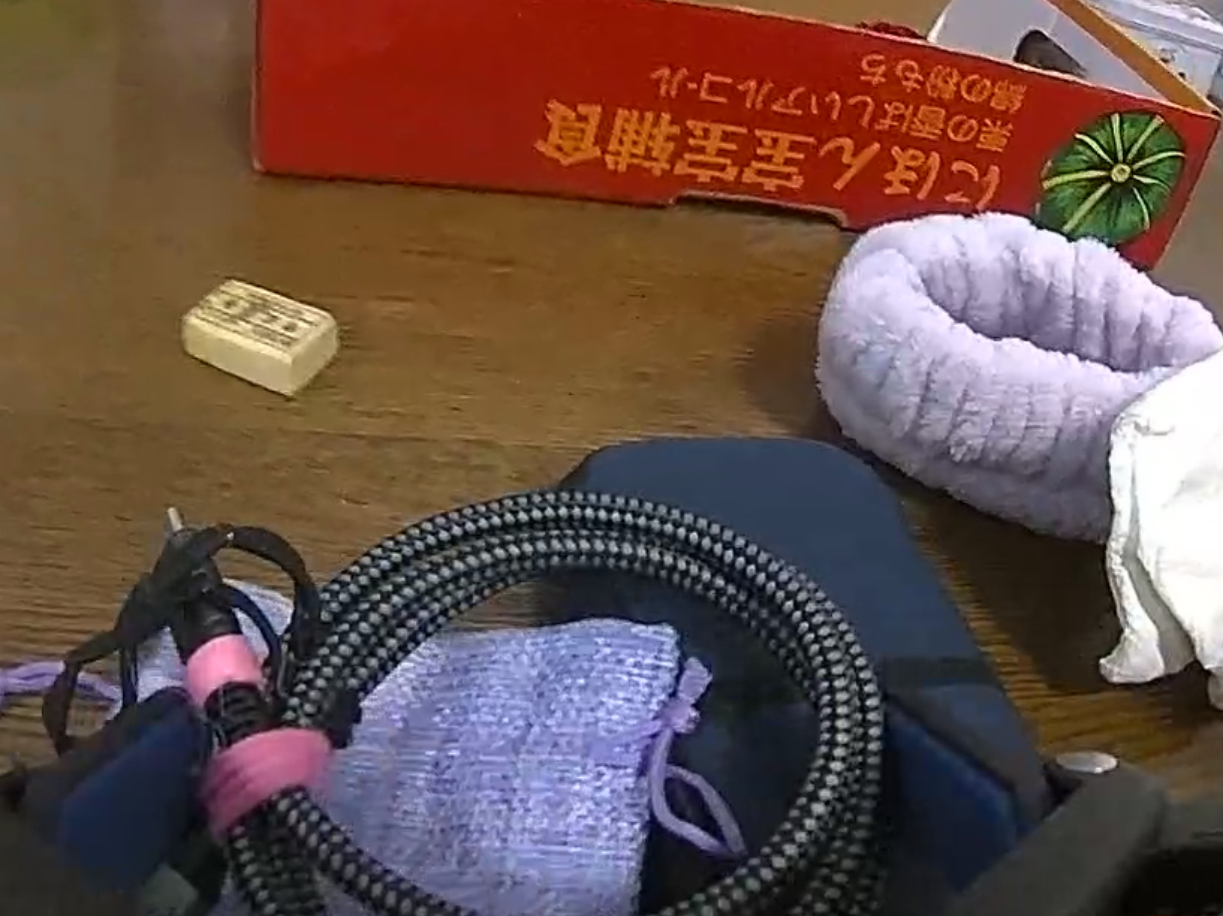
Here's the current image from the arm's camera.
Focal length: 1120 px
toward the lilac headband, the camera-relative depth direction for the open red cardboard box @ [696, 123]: closer
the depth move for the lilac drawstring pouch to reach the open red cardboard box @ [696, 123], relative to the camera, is farther
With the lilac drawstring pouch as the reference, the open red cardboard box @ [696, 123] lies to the right in the picture.
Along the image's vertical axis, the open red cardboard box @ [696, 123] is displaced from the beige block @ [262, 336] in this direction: up.
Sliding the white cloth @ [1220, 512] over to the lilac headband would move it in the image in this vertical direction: up.
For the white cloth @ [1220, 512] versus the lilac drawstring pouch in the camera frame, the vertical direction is up.
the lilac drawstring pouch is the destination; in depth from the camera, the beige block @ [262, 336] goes closer
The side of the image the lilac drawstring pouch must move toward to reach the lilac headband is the right.
